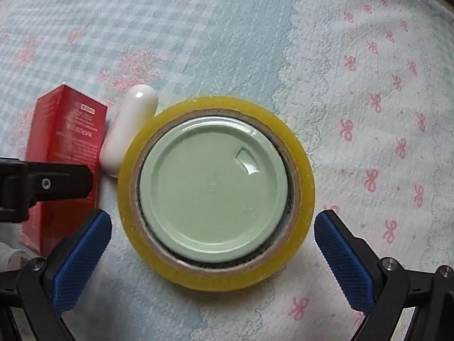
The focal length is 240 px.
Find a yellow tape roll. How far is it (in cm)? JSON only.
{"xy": [238, 276], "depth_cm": 9.7}
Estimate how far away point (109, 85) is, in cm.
17.4
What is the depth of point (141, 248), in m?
0.10
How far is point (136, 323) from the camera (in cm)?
11.8
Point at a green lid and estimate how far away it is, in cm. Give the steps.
Position in the image: (212, 179)
Edges: (139, 182), (286, 195)
Apparent span = √((286 - 139)² + (195 - 182)²) = 148 px
Physical span ≈ 6.9 cm
Depth = focal length · physical span / apparent span = 240 · 6.9 / 148 = 11.2 cm
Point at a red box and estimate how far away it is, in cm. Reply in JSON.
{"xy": [69, 121], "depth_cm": 12.6}
